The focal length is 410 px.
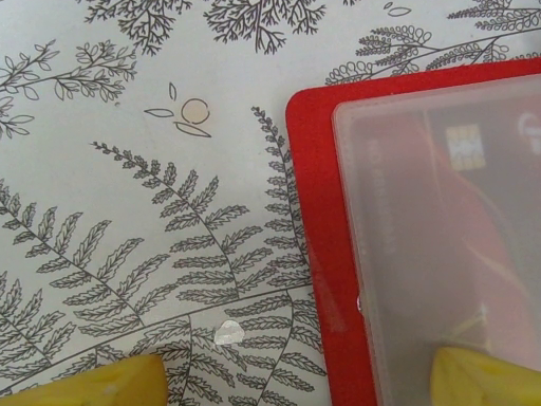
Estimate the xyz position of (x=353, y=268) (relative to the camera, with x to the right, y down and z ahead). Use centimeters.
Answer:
(2.0, 1.6, 9.9)

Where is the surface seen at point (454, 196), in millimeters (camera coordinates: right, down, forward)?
(45, -2, 97)

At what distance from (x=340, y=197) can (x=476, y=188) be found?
33mm

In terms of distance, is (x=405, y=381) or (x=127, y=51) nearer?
(x=405, y=381)

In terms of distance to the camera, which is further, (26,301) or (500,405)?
(26,301)

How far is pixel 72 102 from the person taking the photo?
11.5cm

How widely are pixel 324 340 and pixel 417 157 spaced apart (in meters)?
0.05

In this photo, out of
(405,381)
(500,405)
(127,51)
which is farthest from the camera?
(127,51)

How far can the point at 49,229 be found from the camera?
10.9 cm

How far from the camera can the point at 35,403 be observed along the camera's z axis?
0.234ft

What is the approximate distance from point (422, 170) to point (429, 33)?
0.132 feet

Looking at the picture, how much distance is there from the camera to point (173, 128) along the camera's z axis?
0.11m

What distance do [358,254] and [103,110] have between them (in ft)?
0.26

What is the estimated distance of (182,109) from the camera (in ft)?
0.37

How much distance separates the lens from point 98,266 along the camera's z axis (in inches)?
4.18

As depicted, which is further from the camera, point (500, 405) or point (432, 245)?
point (432, 245)

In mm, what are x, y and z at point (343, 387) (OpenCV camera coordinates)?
(18, 44, 95)

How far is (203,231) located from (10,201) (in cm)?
5.2

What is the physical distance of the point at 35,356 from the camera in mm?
103

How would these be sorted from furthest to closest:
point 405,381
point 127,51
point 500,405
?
point 127,51, point 405,381, point 500,405

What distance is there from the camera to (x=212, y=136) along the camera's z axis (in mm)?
110

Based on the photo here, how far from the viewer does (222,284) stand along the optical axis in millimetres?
103

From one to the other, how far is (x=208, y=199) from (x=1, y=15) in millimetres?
80
